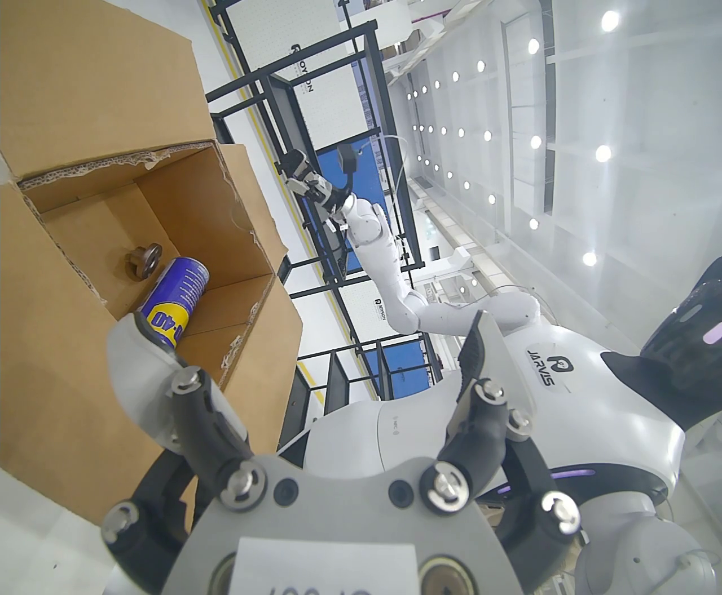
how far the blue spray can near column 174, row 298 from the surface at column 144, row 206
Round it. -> I get 18 cm.
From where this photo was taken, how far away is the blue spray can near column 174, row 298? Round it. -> I'd say 37 cm.
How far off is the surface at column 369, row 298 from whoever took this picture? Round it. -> It's about 359 cm away.
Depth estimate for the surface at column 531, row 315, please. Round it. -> That's 54 cm.
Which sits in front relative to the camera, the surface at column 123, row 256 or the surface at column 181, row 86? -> The surface at column 181, row 86 is closer to the camera.
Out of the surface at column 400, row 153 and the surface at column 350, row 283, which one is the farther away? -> the surface at column 350, row 283
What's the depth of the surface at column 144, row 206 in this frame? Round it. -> I'd say 42 cm.
